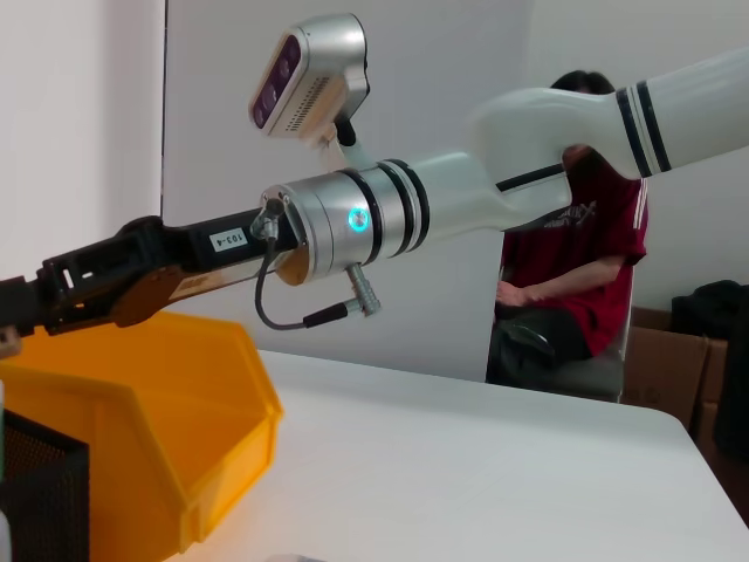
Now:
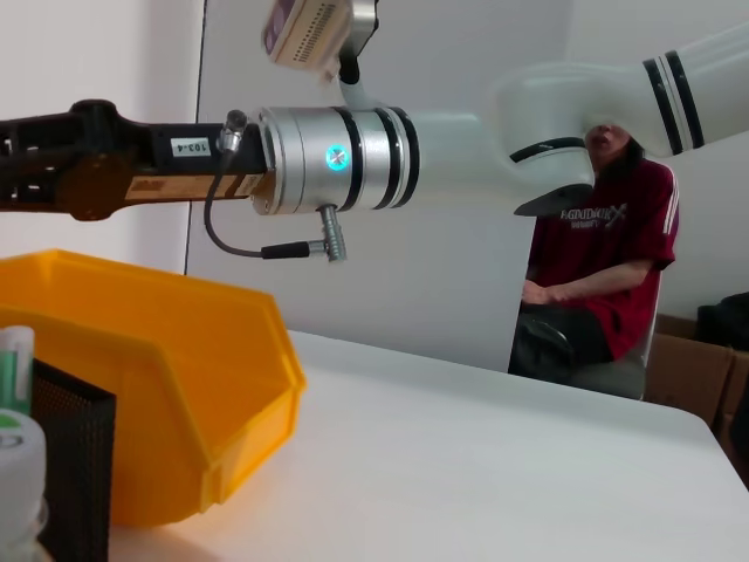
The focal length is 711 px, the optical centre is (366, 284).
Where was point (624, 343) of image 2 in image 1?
[601, 340]
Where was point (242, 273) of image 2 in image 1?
[216, 297]
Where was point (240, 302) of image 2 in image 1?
[213, 334]
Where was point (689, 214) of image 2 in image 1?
[658, 208]
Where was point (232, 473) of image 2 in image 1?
[212, 511]
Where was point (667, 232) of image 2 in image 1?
[637, 227]
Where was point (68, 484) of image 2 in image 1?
[45, 538]
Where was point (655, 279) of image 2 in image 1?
[628, 274]
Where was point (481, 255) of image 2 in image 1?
[454, 267]
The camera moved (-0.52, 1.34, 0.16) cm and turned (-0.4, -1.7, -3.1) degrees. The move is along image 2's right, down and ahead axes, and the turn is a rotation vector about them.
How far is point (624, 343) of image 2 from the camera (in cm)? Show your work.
Match in image 1: (601, 340)
Lens distortion: small
Corrected for the turn = (601, 340) rotated by (0.4, 1.7, 3.1) degrees = (621, 349)
Parallax in y = 349 − 343 = 6 px, too small to triangulate
Estimated depth ≈ 200.2 cm
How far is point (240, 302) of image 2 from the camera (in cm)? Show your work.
Match in image 1: (213, 334)
Lens distortion: small
Corrected for the turn = (213, 334) rotated by (0.4, 1.7, 3.1) degrees = (233, 321)
Parallax in y = 321 − 302 = 19 px
Pixels from centre = 321 − 284 = 37 px
Depth = (focal length × move down − pixels from centre × move ahead) / parallax = (711 × 1.34 − 37 × 0.16) / 19 = (952.74 − 5.92) / 19 = 946.82 / 19 = 49.8 cm
